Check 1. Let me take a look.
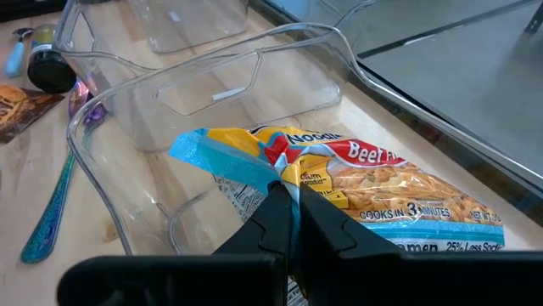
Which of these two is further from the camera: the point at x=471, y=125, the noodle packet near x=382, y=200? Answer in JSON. {"estimate": "point at x=471, y=125"}
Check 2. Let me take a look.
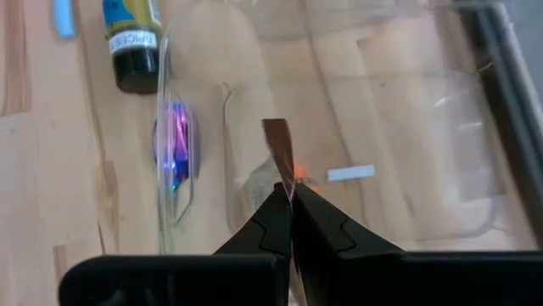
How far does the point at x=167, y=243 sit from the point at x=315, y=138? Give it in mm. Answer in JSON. {"estimate_mm": 157}
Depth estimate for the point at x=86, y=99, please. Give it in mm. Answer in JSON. {"estimate_mm": 258}
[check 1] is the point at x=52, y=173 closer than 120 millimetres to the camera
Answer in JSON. {"estimate": false}
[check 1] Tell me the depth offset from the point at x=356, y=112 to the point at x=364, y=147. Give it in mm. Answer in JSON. {"estimate_mm": -155}
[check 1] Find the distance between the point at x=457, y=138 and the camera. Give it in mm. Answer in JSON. {"estimate_mm": 243}
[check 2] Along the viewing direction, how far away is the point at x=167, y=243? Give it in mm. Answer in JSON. {"estimate_mm": 239}
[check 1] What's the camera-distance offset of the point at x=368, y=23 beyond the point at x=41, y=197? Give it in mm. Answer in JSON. {"estimate_mm": 2134}
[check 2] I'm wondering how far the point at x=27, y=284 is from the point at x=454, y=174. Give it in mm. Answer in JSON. {"estimate_mm": 381}
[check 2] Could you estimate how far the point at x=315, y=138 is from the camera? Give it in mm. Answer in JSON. {"estimate_mm": 244}
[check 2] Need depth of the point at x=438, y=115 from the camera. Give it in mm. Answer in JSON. {"estimate_mm": 241}
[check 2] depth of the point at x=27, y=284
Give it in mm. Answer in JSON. {"estimate_mm": 239}
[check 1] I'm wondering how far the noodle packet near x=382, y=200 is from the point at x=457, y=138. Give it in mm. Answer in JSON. {"estimate_mm": 178}
